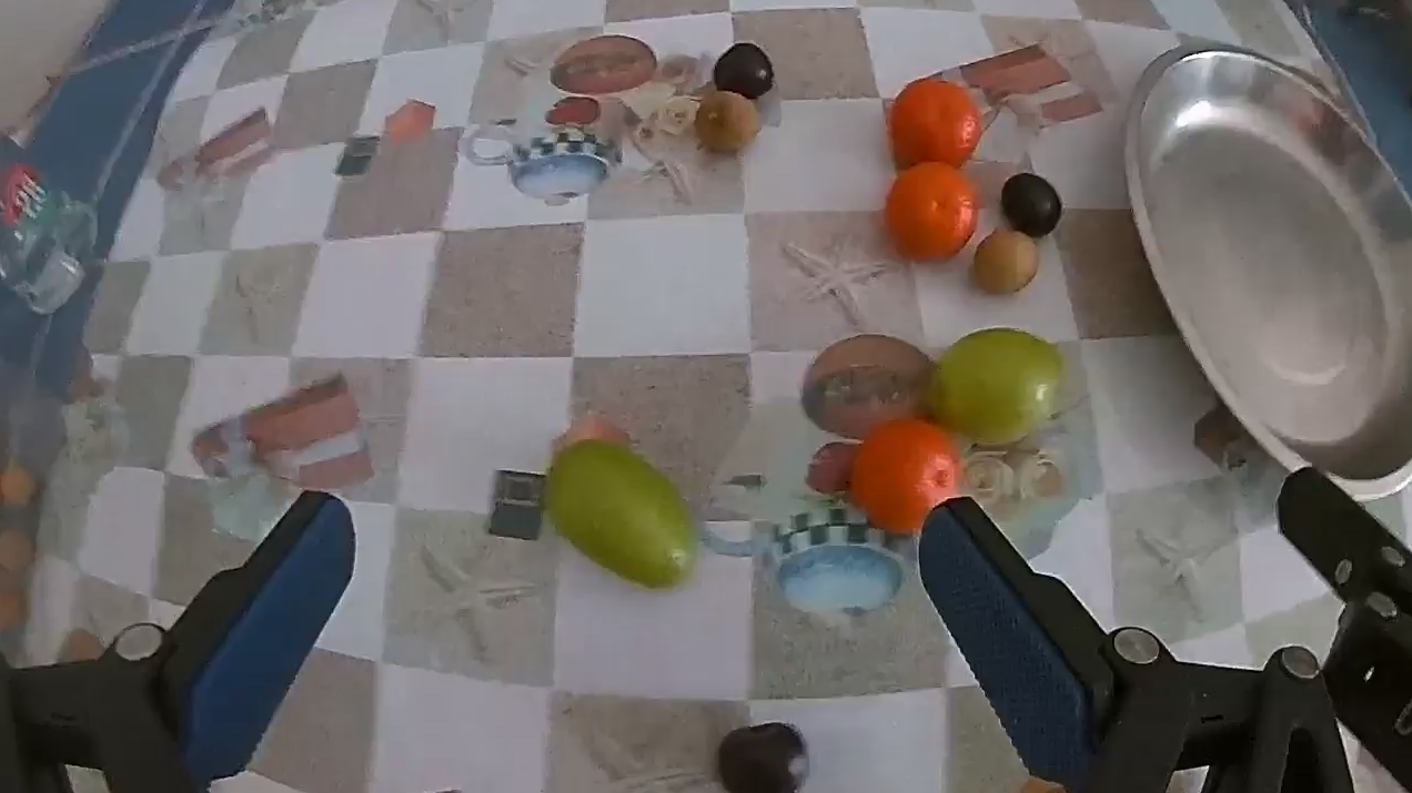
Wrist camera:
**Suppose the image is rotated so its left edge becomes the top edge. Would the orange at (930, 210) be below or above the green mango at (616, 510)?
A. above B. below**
B

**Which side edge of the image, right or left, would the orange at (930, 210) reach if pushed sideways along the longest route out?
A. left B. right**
A

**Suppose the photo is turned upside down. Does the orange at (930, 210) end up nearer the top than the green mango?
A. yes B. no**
B

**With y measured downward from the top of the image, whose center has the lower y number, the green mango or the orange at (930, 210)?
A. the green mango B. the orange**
B

